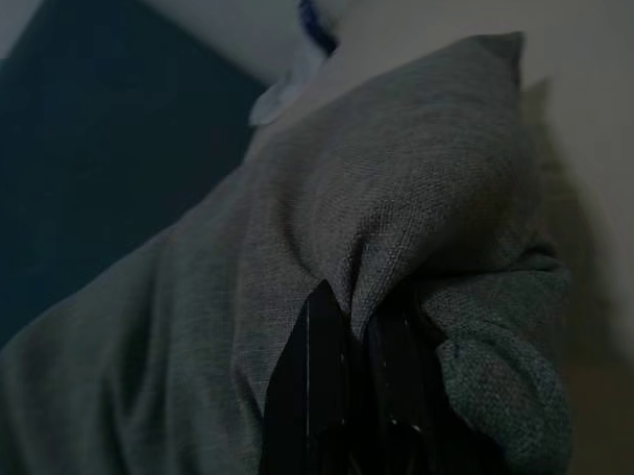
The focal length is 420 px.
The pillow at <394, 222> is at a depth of 8.9 centimetres.
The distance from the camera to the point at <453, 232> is 9.2 centimetres.
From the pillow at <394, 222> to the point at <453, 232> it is 1.4 centimetres.
